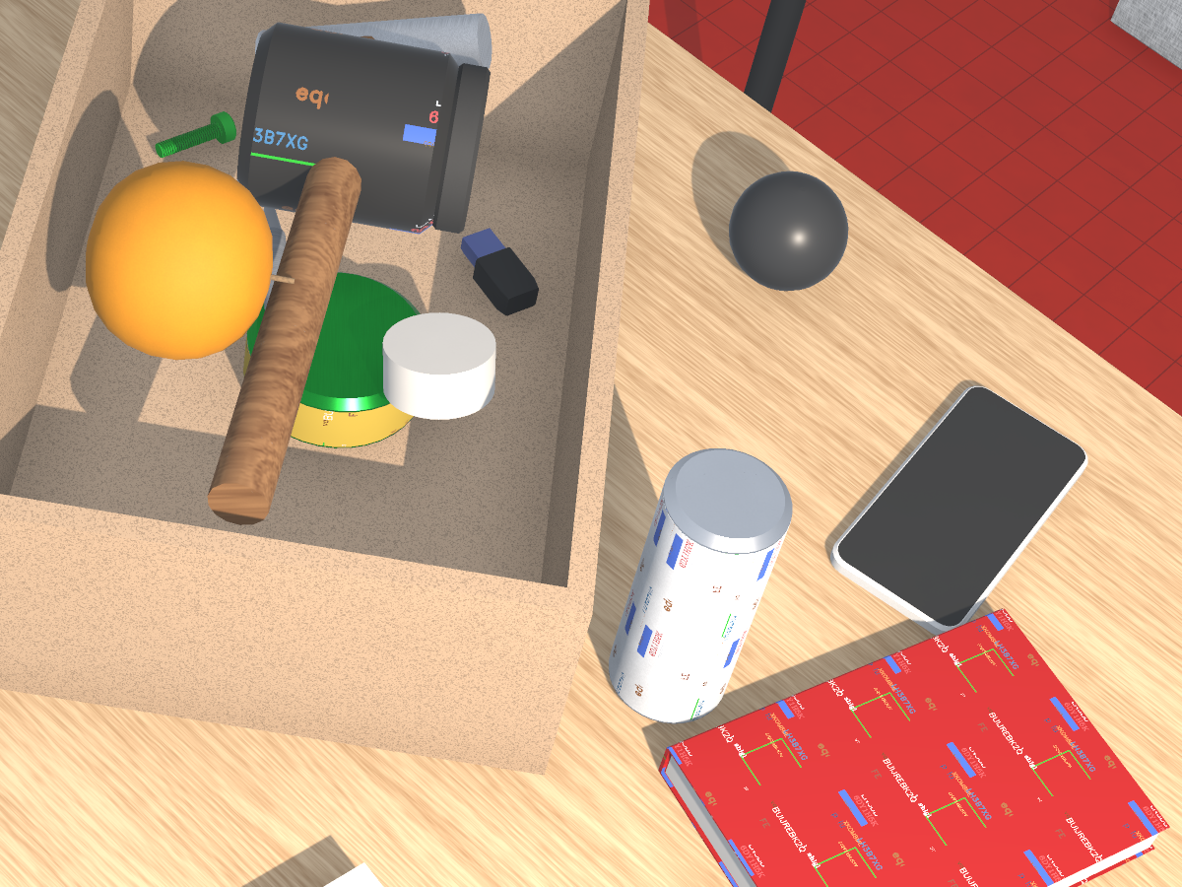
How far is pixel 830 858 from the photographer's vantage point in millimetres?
1012

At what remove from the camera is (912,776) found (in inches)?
41.14

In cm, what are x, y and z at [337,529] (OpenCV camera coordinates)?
(-11.4, 3.9, 109.5)

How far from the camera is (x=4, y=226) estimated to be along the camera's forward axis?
3.868 ft

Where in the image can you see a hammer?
(310,290)

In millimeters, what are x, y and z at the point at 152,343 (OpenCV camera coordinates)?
(-182, -41, 1012)

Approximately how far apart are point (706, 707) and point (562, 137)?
0.343 metres

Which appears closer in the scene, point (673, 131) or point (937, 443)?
point (937, 443)

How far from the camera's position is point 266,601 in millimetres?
955

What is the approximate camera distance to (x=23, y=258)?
1009 mm

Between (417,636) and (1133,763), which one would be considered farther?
(1133,763)

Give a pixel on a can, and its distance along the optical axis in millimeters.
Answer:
(698, 583), 981 millimeters

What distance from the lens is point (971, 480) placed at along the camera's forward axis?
1.172 m

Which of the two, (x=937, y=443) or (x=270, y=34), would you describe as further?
(x=937, y=443)

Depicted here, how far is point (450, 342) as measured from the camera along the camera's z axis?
108.9 cm

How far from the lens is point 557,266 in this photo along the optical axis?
4.006ft

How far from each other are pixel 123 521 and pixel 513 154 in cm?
40.2

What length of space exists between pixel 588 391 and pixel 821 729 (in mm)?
180

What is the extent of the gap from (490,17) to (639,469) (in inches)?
9.37
